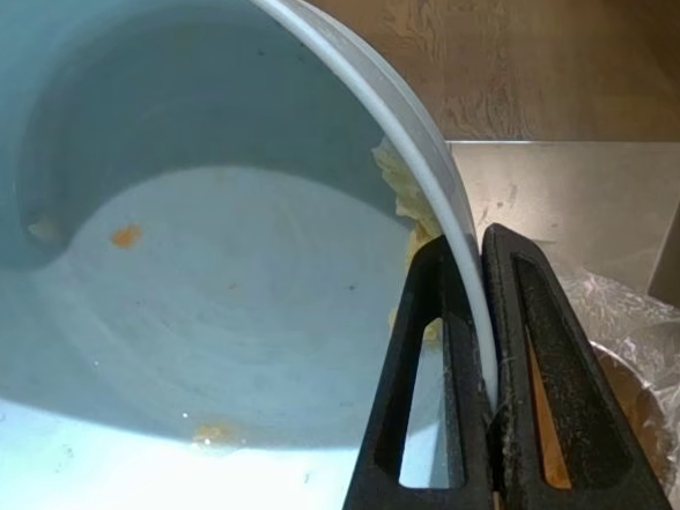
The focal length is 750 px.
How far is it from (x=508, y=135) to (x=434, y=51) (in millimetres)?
304

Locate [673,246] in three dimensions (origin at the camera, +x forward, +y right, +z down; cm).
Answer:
(88.6, 41.3, -1.1)

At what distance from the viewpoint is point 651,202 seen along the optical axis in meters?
1.098

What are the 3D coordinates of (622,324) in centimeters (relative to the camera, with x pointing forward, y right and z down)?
(56.8, 22.3, 5.4)

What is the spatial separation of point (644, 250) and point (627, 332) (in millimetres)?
518

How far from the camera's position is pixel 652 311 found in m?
0.570

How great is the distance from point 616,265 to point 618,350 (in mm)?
487

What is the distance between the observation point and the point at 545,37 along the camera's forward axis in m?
1.462

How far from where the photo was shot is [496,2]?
157.5cm

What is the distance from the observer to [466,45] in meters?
1.465

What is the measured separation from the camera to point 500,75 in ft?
4.536

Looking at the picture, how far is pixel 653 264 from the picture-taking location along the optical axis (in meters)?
1.006

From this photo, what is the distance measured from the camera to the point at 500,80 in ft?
4.496
